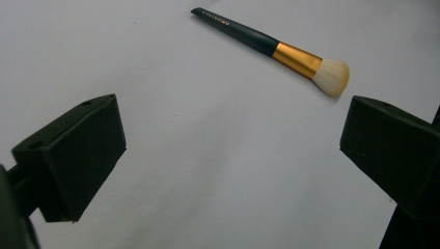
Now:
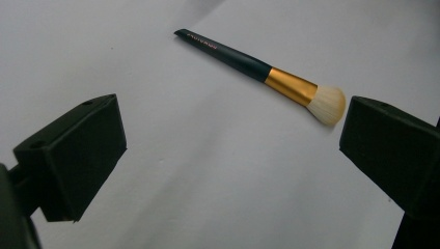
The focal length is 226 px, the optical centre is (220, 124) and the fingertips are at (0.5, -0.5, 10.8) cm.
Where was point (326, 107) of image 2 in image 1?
[330, 77]
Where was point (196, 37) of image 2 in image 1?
[211, 15]
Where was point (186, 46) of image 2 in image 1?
[201, 24]
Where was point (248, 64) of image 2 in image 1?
[258, 40]
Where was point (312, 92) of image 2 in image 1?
[317, 65]
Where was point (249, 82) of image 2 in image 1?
[259, 57]
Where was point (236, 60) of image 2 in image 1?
[247, 36]
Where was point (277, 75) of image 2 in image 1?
[284, 49]
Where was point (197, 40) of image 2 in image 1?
[212, 18]
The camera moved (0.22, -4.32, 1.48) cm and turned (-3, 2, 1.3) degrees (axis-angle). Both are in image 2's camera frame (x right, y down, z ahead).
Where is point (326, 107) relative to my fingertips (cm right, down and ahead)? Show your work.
Same point in image 1: (330, 77)
Lens distortion: small
Without the rotation = (330, 77) rotated by (3, -2, -1.3) degrees = (320, 63)
Parallax in y = 63 − 107 = -44 px
Pixels from centre = 63 − 124 = -61 px
Depth = (focal length × move down − pixels from centre × move ahead) / parallax = (226 × (-4.32) − (-61) × 1.48) / (-44) = (-976.32 − (-90.28)) / (-44) = -886.04 / (-44) = 20.1 cm
Right of the camera = (x − centre x) × depth / focal length = (326 − 220) × 20.1 / 226 = 9.4 cm
Down from the camera = (y − centre y) × depth / focal length = (107 − 124) × 20.1 / 226 = -1.5 cm
From the fingertips = (right, down, depth) − fingertips = (9.4, -1.5, 20.1) − (0.5, -0.5, 10.8) = (8.9, -1.0, 9.3) cm
Between the fingers? no
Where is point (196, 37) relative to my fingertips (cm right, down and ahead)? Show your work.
Same point in image 1: (211, 15)
Lens distortion: small
Without the rotation = (211, 15) rotated by (3, -2, -1.3) degrees = (200, 0)
Parallax in y = 0 − 37 = -37 px
Pixels from centre = 0 − 124 = -124 px
Depth = (focal length × move down − pixels from centre × move ahead) / parallax = (226 × (-4.32) − (-124) × 1.48) / (-37) = (-976.32 − (-183.52)) / (-37) = -792.8 / (-37) = 21.4 cm
Right of the camera = (x − centre x) × depth / focal length = (196 − 220) × 21.4 / 226 = -2.3 cm
Down from the camera = (y − centre y) × depth / focal length = (37 − 124) × 21.4 / 226 = -8.2 cm
From the fingertips = (right, down, depth) − fingertips = (-2.3, -8.2, 21.4) − (0.5, -0.5, 10.8) = (-2.8, -7.7, 10.6) cm
Between the fingers? no
